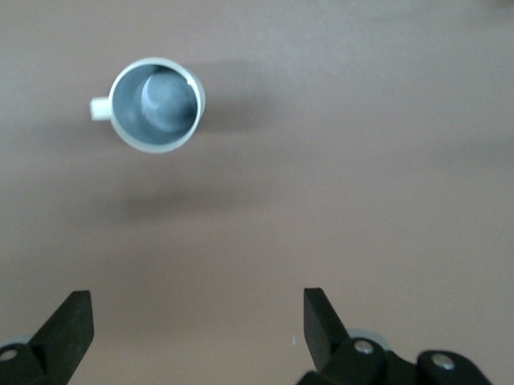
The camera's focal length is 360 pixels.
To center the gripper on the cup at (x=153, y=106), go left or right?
Going by the photo, left.

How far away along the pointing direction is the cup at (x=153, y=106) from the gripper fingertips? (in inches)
Approx. 10.5 inches.

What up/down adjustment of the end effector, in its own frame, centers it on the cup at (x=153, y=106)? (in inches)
It's 3.8 inches up.

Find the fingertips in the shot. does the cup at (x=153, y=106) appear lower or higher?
The cup at (x=153, y=106) is higher in the shot.

